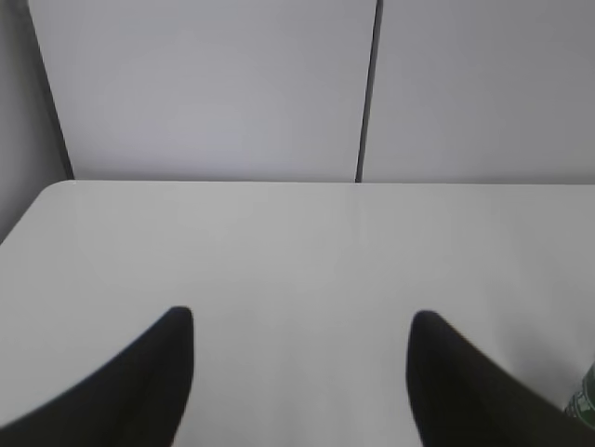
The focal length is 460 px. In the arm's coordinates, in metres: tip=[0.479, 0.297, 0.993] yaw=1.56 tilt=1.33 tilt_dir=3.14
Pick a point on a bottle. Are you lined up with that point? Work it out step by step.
Bottle: at (587, 403)
Spot straight below the gripper: below the image
Gap right in the image ~ 0.170 m
Gap up in the image ~ 0.083 m
Image right, in the arm's axes = (cos(yaw), sin(yaw)) = (cos(1.56), sin(1.56)) = (0.011, 1.000)
Image up, in the arm's axes = (-sin(yaw), cos(yaw)) = (-1.000, 0.011)
Move = gap right * image right + gap up * image up = 0.170 * (0.011, 1.000) + 0.083 * (-1.000, 0.011) = (-0.081, 0.171) m
Target = tip + move = (0.479, 0.297) + (-0.081, 0.171) = (0.398, 0.468) m
Length of the move = sqrt((-0.081)**2 + 0.171**2) = 0.189 m
Lined up (within 0.02 m)? 0.189 >= 0.02, so no
